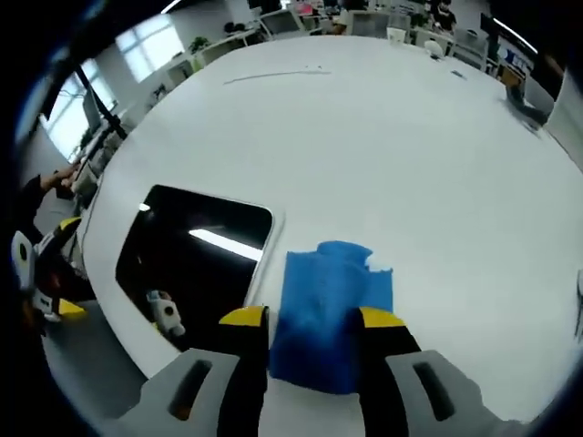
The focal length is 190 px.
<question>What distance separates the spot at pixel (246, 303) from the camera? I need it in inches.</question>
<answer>5.2 in</answer>
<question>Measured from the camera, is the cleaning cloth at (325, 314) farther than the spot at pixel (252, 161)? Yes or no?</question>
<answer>no</answer>
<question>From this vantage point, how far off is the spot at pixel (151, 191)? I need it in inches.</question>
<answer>8.7 in</answer>
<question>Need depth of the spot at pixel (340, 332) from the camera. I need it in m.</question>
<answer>0.092 m</answer>
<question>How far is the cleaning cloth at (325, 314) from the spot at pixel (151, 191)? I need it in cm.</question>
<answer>28.8 cm</answer>
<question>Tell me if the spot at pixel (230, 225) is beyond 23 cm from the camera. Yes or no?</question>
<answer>no</answer>
